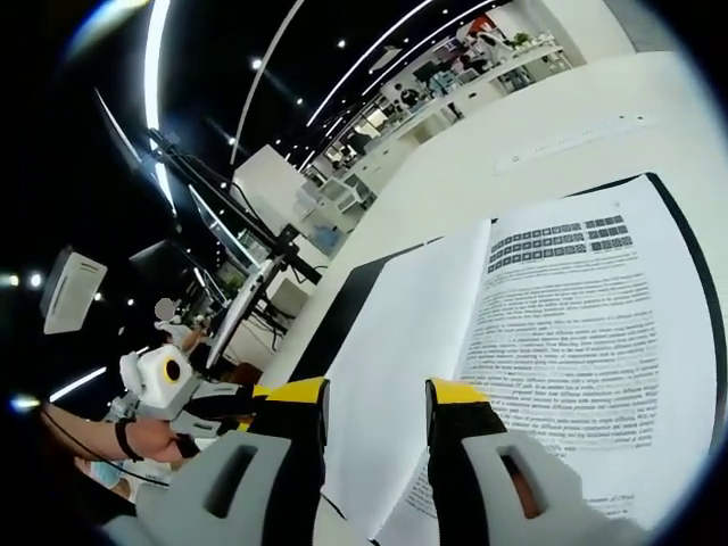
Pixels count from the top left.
* **the point at (420, 281) minus the point at (532, 294) depth (cm):** 12.4
* **sensor-to-point at (413, 130) distance (cm):** 242.7
* **real distance the point at (532, 294) to the point at (420, 281) (cm):** 13.8
* **the point at (347, 455)-to-point at (562, 165) depth gap (cm):** 3.3
* **the point at (420, 215) depth (cm):** 40.4
